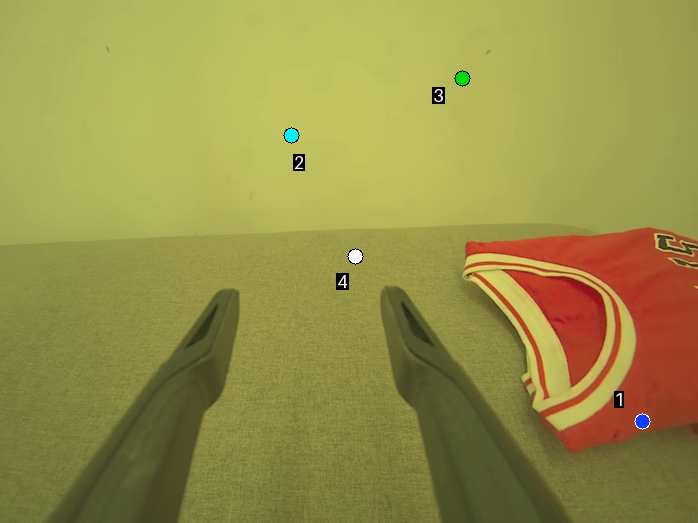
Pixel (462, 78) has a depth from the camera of twenty-three inches.
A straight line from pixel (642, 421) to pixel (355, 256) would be eleven inches long.
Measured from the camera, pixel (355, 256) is sixteen inches away.
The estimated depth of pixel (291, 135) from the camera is twenty-four inches.
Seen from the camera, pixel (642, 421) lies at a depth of seven inches.
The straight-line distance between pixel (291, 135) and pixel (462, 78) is eleven inches.
